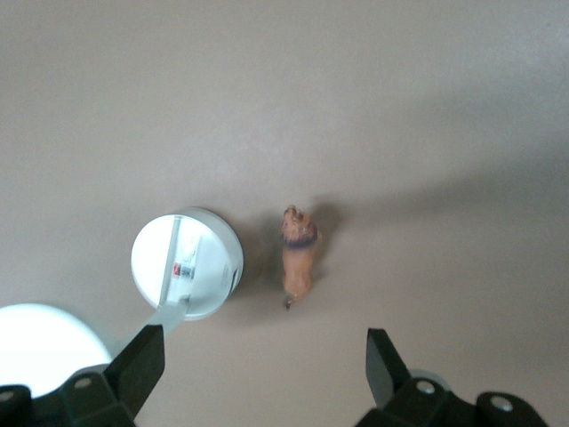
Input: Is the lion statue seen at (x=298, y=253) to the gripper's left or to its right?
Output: right
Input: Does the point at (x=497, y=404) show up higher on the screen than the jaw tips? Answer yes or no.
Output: No
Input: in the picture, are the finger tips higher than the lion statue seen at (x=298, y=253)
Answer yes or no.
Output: No
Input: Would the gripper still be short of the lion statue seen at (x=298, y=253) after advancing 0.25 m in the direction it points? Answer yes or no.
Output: No
